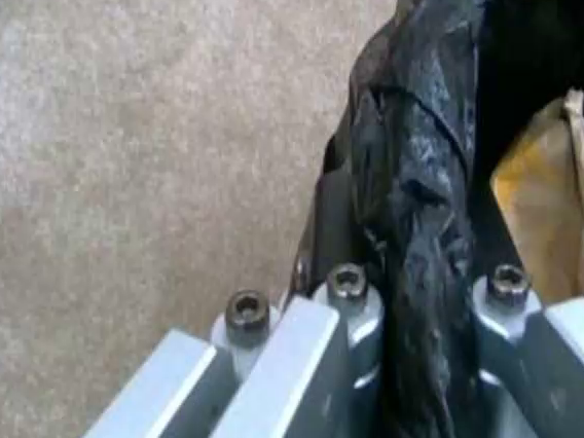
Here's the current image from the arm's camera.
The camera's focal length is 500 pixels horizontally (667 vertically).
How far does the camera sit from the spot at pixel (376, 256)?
4.1in.

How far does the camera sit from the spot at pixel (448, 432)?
3.5in.

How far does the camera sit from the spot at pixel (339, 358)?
3.5in.

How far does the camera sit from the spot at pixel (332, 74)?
23.0in.

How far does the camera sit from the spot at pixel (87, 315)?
15.4in.

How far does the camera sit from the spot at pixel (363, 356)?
3.8in.

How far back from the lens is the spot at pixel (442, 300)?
3.7in.

